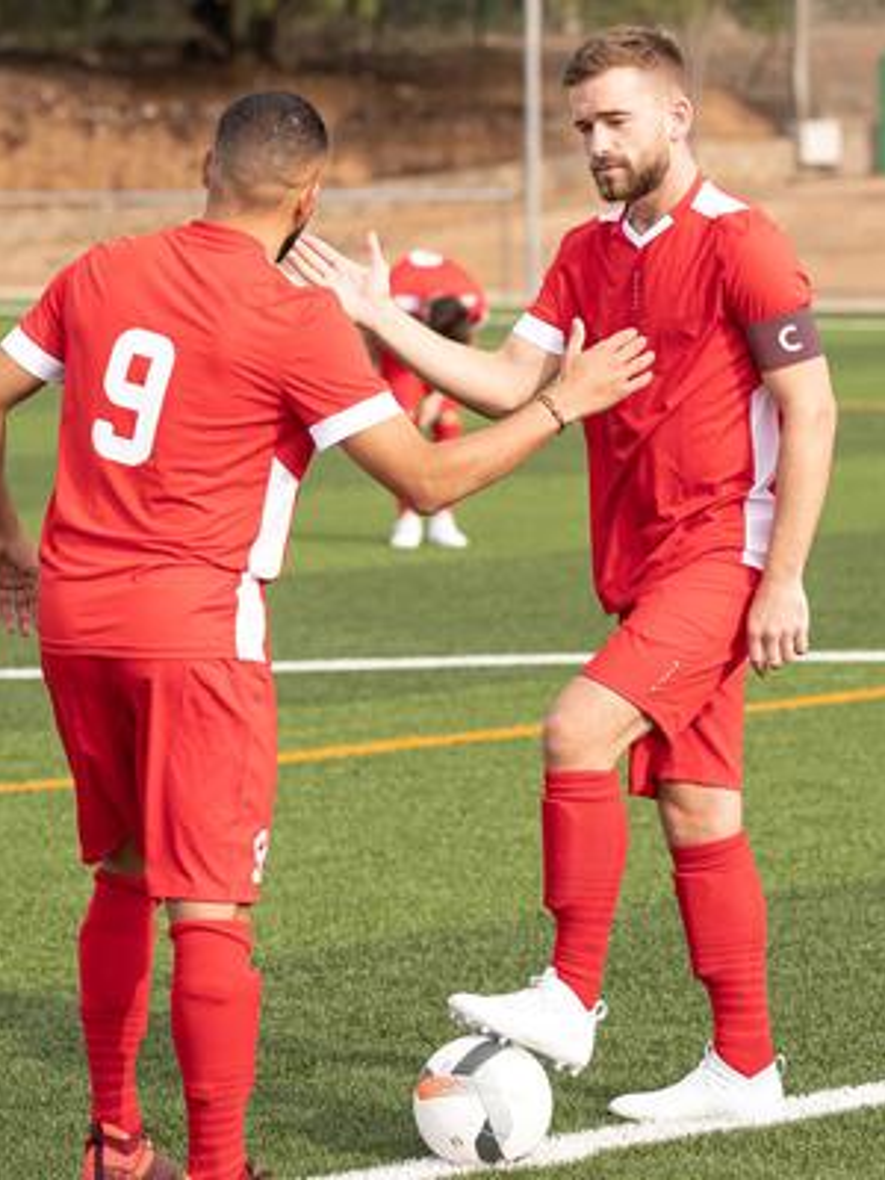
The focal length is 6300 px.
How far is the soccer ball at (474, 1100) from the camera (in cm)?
1148.4
